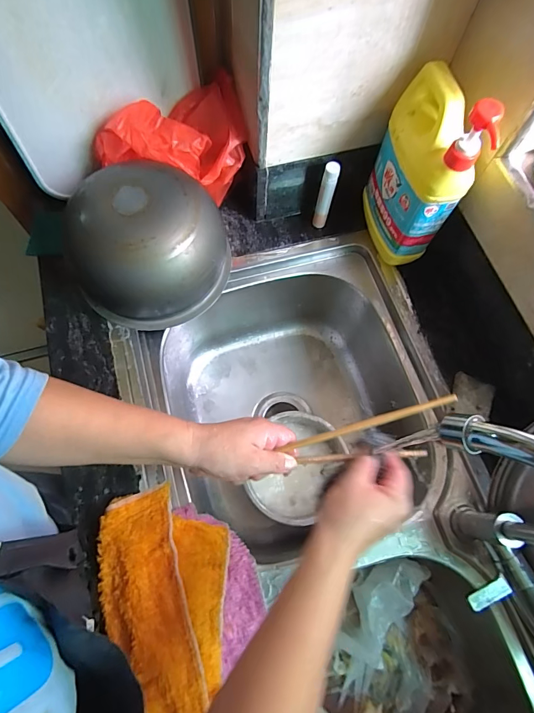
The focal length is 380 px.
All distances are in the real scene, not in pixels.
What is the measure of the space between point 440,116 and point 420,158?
0.05 metres

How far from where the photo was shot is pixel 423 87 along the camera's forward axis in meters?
0.46

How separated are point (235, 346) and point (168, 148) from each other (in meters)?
0.35

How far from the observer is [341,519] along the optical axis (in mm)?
354

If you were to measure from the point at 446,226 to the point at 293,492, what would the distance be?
0.47 meters

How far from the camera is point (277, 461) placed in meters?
0.38

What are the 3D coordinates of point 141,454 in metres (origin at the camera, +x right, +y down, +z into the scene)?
(-0.119, 0.093, 0.365)

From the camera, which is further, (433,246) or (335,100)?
(433,246)

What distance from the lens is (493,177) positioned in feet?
1.52

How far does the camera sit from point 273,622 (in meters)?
0.32

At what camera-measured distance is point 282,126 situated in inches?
19.15

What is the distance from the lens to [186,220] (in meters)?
0.48

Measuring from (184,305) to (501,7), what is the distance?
49.2 centimetres

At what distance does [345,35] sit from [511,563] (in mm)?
590

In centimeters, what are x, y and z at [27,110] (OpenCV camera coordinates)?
(-32.5, -33.4, 52.4)

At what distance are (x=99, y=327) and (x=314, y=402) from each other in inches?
15.18

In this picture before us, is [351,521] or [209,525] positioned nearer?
[351,521]

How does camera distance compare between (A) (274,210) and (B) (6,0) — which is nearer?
(B) (6,0)

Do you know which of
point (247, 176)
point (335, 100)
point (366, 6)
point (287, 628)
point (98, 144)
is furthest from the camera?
point (247, 176)

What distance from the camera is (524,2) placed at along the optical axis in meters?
0.39

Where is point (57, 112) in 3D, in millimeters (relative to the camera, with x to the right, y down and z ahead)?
(-291, -338, 533)

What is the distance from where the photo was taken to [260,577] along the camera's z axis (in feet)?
1.52

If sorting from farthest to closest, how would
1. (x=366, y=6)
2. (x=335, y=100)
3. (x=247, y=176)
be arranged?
(x=247, y=176), (x=335, y=100), (x=366, y=6)
